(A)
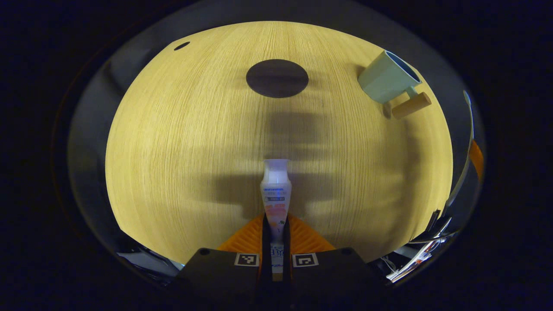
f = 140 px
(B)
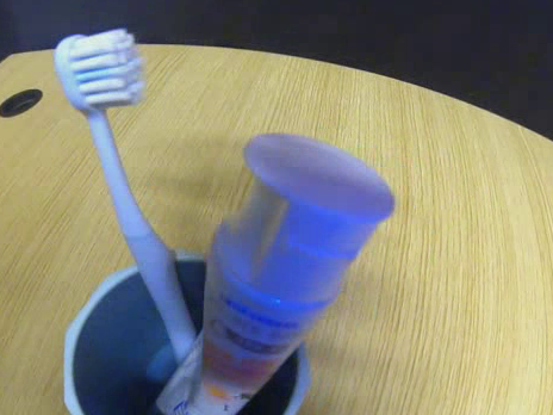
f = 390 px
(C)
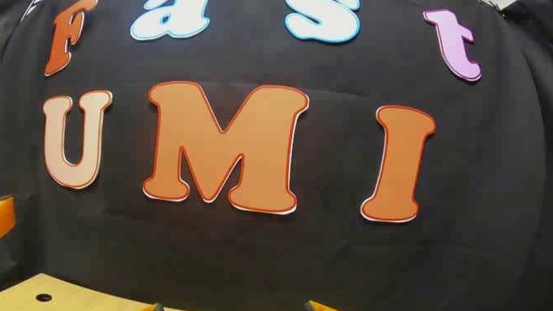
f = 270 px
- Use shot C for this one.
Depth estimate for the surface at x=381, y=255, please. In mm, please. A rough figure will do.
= 620
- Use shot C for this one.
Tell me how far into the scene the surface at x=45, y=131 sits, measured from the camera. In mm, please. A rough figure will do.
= 622
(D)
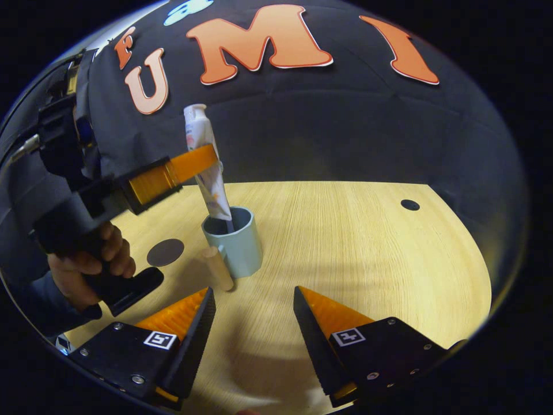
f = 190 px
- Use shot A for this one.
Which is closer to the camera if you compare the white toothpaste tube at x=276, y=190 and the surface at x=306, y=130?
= white toothpaste tube at x=276, y=190
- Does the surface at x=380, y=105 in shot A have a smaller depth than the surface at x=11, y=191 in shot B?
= yes
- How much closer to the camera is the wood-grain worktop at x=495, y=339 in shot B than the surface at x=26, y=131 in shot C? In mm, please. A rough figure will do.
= 380
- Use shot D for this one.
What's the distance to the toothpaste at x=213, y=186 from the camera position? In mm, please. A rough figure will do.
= 213
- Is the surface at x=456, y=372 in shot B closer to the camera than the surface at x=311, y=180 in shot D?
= yes
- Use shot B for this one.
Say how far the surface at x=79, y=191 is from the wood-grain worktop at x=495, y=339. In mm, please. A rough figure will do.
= 345
